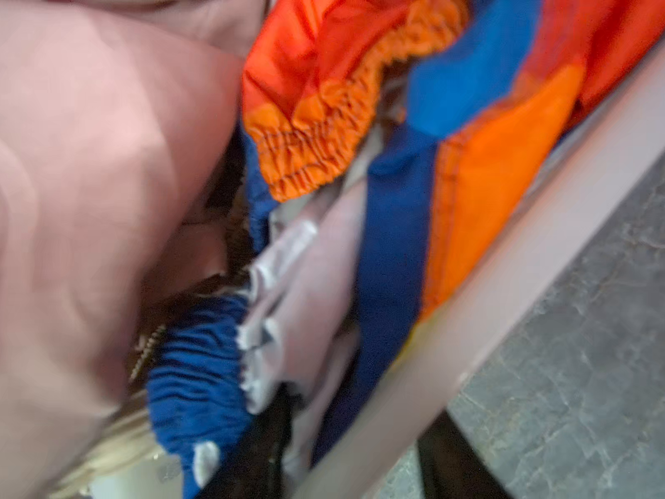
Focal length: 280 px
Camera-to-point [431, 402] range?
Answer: From the viewpoint of this photo, point [431, 402] is 0.072 m away.
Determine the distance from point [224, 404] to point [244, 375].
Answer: The estimated distance from point [244, 375] to point [224, 404] is 0.010 m.
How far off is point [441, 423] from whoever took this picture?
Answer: The camera sees point [441, 423] at a depth of 0.076 m.
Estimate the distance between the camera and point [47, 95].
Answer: Relative to the camera, point [47, 95] sits at a depth of 0.069 m.
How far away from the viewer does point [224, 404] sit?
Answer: In camera coordinates, point [224, 404] has a depth of 0.085 m.
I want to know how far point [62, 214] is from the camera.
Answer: In this image, the depth of point [62, 214] is roughly 0.068 m.
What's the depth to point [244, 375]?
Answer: The camera depth at point [244, 375] is 0.084 m.
